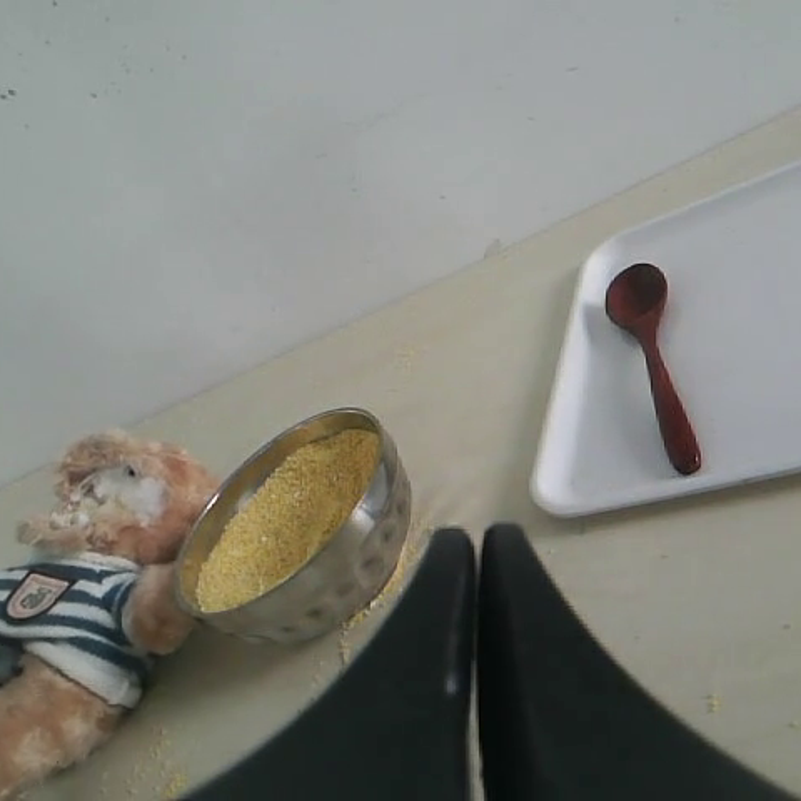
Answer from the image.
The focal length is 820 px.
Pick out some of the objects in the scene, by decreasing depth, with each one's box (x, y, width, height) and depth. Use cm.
1. dark red spoon: [606, 264, 95, 212]; 50.7 cm
2. metal bowl: [175, 407, 237, 235]; 40.2 cm

